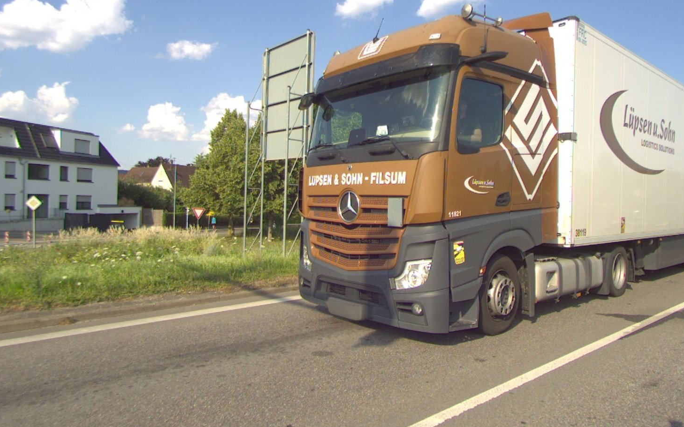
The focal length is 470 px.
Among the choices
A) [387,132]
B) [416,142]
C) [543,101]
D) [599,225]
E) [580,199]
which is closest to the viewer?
[416,142]

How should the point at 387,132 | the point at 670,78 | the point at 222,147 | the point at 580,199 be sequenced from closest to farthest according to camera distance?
the point at 387,132
the point at 580,199
the point at 670,78
the point at 222,147

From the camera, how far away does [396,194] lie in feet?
16.2

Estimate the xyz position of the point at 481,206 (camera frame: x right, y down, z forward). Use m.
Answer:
(1.50, -0.08, 5.07)

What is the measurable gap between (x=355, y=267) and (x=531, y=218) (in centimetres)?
227

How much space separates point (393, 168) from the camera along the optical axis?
499 cm

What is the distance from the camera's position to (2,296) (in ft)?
20.2

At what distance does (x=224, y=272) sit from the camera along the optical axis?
828 centimetres

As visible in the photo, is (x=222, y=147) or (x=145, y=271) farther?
(x=222, y=147)

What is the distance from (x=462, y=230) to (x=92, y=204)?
54972 mm

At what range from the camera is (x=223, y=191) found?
29.0 m

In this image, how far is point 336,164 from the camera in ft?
18.6

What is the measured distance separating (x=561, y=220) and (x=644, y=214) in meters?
2.84

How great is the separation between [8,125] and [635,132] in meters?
51.9

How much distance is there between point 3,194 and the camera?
139 feet

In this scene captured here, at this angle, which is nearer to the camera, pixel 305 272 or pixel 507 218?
pixel 507 218

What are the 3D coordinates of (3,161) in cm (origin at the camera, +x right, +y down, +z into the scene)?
(-3126, -462, 4223)

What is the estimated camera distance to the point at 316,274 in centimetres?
597

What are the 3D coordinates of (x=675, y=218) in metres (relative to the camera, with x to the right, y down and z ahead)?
(6.69, 0.09, 9.53)

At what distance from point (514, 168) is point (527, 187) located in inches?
13.8

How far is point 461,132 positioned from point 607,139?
3.18m

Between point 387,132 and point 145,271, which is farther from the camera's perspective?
point 145,271

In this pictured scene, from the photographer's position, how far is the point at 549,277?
641 cm
